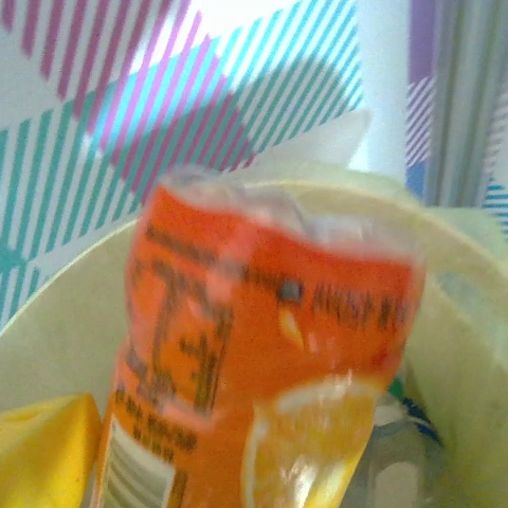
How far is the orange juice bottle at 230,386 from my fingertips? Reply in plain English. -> The orange juice bottle at 230,386 is located 2 cm from the end effector's fingertips.
